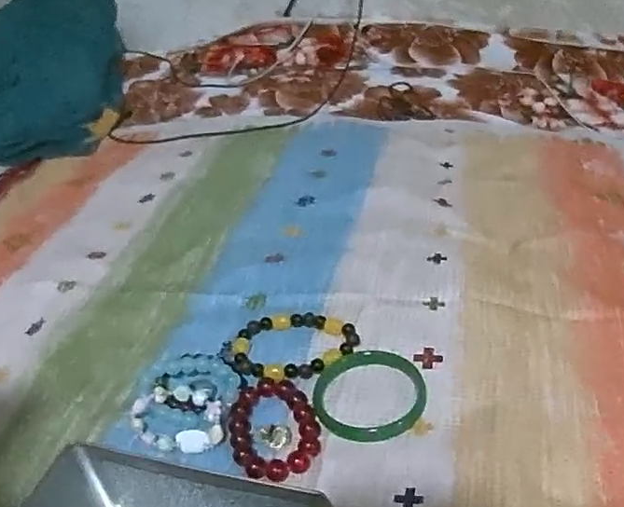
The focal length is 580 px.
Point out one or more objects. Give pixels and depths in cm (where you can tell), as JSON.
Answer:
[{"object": "teal cloth", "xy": [25, 74], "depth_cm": 92.7}, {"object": "green bangle", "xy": [371, 397]}, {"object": "dark red bead bracelet", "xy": [275, 440]}, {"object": "yellow-and-dark bead bracelet", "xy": [293, 344]}]

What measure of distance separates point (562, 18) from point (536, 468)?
2.968 ft

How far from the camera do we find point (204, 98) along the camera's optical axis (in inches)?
36.84

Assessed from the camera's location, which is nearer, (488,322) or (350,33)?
(488,322)

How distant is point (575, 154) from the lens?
66.7cm

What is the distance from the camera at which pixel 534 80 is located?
33.38 inches

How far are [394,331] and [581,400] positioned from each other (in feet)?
0.464

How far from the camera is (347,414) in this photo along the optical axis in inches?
13.61

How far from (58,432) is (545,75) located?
33.45 inches

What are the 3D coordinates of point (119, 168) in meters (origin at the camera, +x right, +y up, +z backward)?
(-0.258, 0.124, -0.747)

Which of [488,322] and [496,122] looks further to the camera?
[496,122]

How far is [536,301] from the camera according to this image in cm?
42.0

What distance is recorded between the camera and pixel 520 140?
710 millimetres

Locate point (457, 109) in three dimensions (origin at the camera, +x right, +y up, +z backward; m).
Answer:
(0.207, 0.217, -0.804)

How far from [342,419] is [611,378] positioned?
0.187 meters

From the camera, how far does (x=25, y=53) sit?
0.996 metres

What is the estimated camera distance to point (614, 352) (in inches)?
14.44

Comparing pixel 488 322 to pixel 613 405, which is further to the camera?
pixel 488 322
